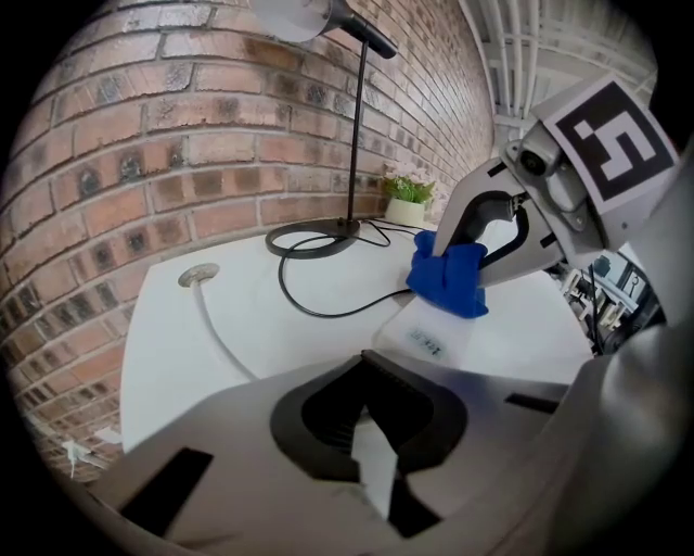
Query: Please compare the spot at [227, 163] and the spot at [232, 224] and say which is nearer to the camera. Reply in plain English.
Result: In the depth comparison of the spot at [227, 163] and the spot at [232, 224], the closer one is the spot at [227, 163].
Query: Can you tell how far the spot at [414, 380] is from the camera? Reply in plain English.
Result: The camera is separated from the spot at [414, 380] by 7.1 centimeters.
Query: In this picture, how far from the camera is the spot at [274, 336]? Reply in plain English.
Result: The range from the camera to the spot at [274, 336] is 11.9 centimeters.
Query: Distance of the spot at [259, 373] from the lens? Reply in plain English.
Result: The image puts the spot at [259, 373] at a depth of 9.1 centimeters.
Query: If you measured straight from the spot at [227, 163] to the spot at [232, 224] with a ruler, what would you get? Reply in plain English.
Result: Taking depth into account, the spot at [227, 163] and the spot at [232, 224] are 10.6 centimeters apart.
Query: distance between the spot at [414, 380] and the spot at [398, 198]? Reply in plain English.
Result: As the crow flies, the spot at [414, 380] to the spot at [398, 198] is 51.0 centimeters.
Query: Along the viewing direction, how far away is the spot at [274, 218]? Reply in plain English.
Result: The depth of the spot at [274, 218] is 30.3 centimeters.
Query: The spot at [259, 373] to the spot at [274, 336], how far? Reply in plain English.
Result: The spot at [259, 373] and the spot at [274, 336] are 3.3 centimeters apart.
